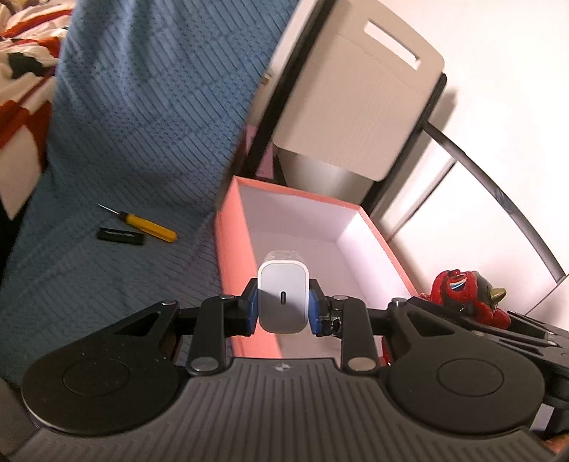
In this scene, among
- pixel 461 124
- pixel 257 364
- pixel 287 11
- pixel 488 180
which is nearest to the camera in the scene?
pixel 257 364

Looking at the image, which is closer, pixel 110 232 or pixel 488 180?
pixel 110 232

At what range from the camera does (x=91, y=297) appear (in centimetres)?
28.4

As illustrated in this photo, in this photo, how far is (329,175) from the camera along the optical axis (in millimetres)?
995

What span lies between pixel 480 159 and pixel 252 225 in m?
0.511

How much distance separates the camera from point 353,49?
38.6 centimetres

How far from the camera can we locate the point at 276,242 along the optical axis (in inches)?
21.14

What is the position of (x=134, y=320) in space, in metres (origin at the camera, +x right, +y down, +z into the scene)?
(-0.051, 0.033, 0.076)

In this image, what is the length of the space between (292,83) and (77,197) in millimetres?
430

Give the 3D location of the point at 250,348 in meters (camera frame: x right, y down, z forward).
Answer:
(-0.045, 0.162, 0.320)

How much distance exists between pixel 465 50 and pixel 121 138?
2.685 feet

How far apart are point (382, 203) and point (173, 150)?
0.526 m

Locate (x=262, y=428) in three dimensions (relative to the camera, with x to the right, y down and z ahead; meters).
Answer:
(-0.004, 0.040, 0.041)

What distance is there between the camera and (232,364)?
6.1cm

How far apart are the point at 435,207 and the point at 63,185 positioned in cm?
74.9

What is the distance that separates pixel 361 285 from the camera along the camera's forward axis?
0.557 metres

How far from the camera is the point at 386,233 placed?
0.650 m

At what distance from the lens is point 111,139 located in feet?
1.176

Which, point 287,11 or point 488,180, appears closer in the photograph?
point 287,11

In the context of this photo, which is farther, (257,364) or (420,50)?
(420,50)

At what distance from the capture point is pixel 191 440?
35mm

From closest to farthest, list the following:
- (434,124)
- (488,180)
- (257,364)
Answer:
1. (257,364)
2. (488,180)
3. (434,124)

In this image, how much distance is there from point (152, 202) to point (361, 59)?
466 millimetres
